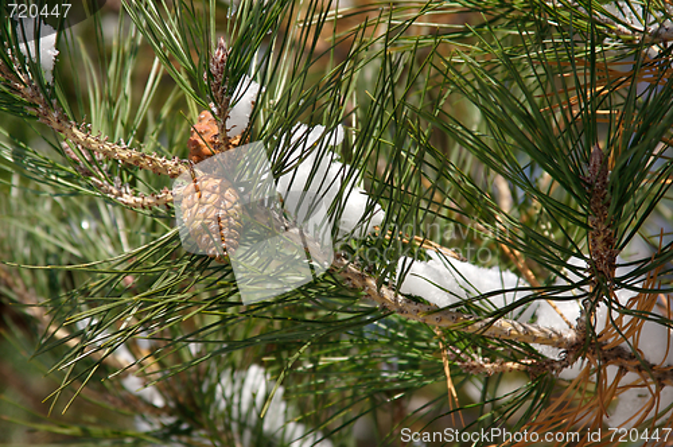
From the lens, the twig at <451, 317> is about 44.2cm away.
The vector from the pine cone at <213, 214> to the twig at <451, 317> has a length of 16.6cm.
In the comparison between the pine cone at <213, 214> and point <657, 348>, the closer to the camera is the pine cone at <213, 214>.
